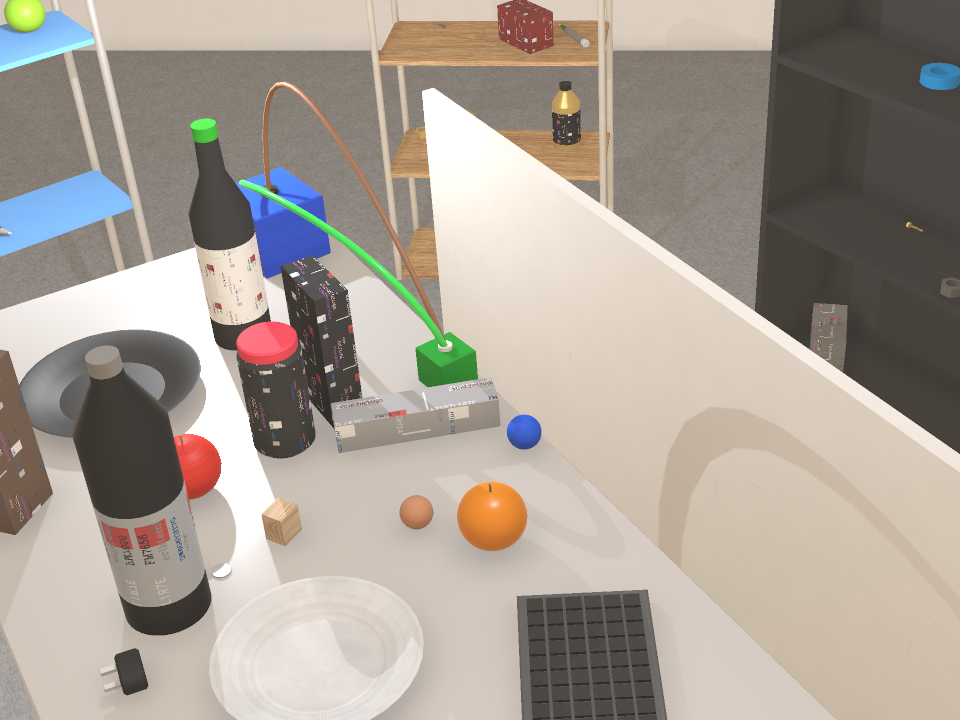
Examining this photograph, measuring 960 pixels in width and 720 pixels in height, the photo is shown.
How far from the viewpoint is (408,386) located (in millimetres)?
1696

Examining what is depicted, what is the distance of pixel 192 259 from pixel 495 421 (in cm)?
60.2

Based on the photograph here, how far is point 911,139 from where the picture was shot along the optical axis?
2338 mm

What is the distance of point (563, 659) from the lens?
129.9cm

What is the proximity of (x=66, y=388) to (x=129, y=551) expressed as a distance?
0.48m

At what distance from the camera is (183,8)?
15.468 feet

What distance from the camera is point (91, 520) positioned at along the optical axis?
5.013 feet

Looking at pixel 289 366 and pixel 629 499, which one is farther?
pixel 629 499

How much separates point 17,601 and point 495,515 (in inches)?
19.78

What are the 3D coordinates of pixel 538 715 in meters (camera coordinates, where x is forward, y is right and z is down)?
(1.247, 0.053, 0.320)

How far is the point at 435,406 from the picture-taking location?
1592mm

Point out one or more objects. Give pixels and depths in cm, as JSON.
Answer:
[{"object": "plate", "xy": [317, 652], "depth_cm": 134.3}]

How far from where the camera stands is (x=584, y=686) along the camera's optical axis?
1.27 meters

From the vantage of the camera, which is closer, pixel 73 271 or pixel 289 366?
pixel 289 366

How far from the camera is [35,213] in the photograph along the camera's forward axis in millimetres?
2523

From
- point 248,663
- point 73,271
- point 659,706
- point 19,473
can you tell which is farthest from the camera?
point 73,271

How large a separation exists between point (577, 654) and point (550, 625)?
0.05 metres

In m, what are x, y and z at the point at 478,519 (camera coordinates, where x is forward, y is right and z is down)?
(1.410, -0.002, 0.162)
